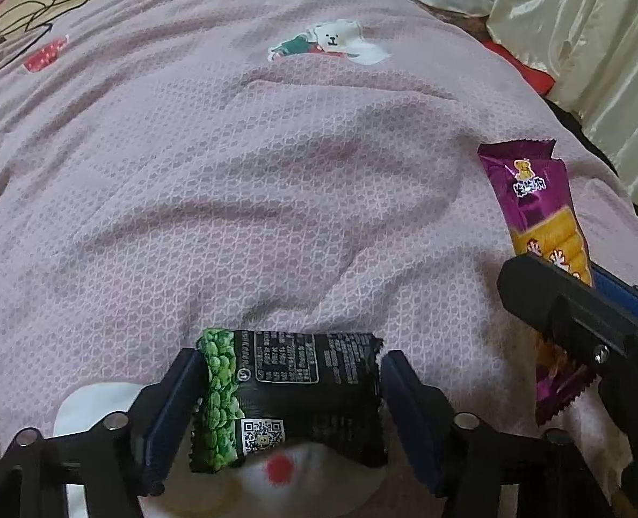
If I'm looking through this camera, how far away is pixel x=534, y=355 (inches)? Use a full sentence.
From where the picture was taken, pixel x=534, y=355 is about 5 in away.

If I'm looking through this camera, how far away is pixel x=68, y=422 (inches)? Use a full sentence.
From where the picture was taken, pixel x=68, y=422 is about 4 in away.

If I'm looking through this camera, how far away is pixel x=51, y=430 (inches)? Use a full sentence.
From where the picture was taken, pixel x=51, y=430 is about 3 in away.

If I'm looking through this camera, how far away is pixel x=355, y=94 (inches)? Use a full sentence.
From where the picture was taken, pixel x=355, y=94 is about 6 in away.

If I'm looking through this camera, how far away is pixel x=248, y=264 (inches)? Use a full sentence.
From where the picture was taken, pixel x=248, y=264 is about 5 in away.

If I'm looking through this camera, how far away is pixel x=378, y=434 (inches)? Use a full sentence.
From where the picture was taken, pixel x=378, y=434 is about 4 in away.

